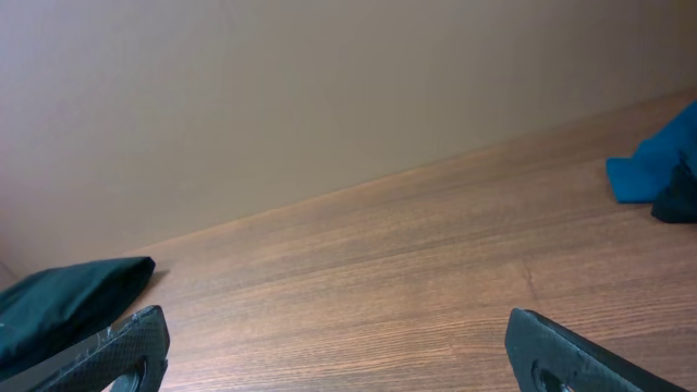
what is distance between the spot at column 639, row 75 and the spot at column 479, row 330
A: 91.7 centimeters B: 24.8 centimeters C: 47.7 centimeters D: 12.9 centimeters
C
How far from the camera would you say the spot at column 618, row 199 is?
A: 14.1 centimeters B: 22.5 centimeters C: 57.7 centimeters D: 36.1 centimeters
D
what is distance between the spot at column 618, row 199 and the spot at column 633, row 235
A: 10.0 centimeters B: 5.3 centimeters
B
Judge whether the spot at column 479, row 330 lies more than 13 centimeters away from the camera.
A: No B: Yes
B
